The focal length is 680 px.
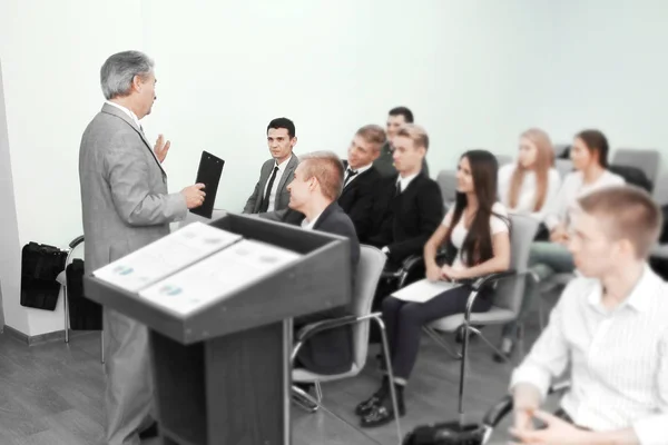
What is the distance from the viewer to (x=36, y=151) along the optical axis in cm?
395

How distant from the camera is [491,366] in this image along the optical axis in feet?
6.51

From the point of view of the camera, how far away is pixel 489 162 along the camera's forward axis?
186cm

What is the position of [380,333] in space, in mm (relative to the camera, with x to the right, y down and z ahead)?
(174, 418, 2547)

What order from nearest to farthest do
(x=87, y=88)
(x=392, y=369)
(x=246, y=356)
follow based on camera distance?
(x=246, y=356)
(x=392, y=369)
(x=87, y=88)

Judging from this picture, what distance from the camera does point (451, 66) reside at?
198cm

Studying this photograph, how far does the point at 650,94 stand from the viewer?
5.00ft

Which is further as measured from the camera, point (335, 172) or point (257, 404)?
point (335, 172)

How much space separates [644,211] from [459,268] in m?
0.71

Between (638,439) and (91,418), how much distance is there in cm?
246

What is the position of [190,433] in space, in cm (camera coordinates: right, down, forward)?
(-47, 69, 220)

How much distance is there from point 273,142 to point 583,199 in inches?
67.7

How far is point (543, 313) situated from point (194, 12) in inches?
91.5

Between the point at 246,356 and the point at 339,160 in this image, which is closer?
the point at 246,356

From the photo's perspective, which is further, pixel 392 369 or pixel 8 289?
pixel 8 289

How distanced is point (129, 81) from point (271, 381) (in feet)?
4.43

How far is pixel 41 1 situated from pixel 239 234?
2.40m

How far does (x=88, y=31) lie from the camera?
3939mm

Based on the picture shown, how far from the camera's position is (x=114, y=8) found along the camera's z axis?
13.0ft

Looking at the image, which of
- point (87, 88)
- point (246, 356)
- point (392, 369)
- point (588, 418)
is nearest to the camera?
point (588, 418)

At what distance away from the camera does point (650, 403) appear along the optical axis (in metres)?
1.61

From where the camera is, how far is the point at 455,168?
6.57ft

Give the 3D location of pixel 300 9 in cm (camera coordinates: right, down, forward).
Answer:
(-14, -88, 278)
